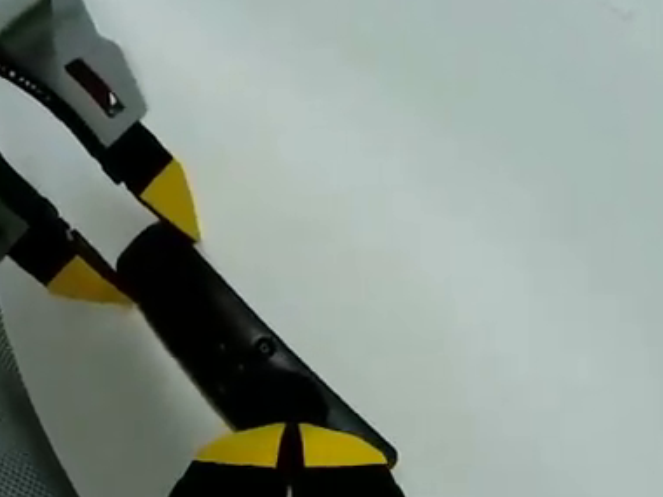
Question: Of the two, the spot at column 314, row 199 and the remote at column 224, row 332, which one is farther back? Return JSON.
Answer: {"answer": "spot at column 314, row 199"}

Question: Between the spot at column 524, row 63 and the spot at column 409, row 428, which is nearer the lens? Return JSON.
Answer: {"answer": "spot at column 409, row 428"}

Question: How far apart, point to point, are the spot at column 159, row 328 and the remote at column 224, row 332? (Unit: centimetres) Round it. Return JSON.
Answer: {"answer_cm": 3}

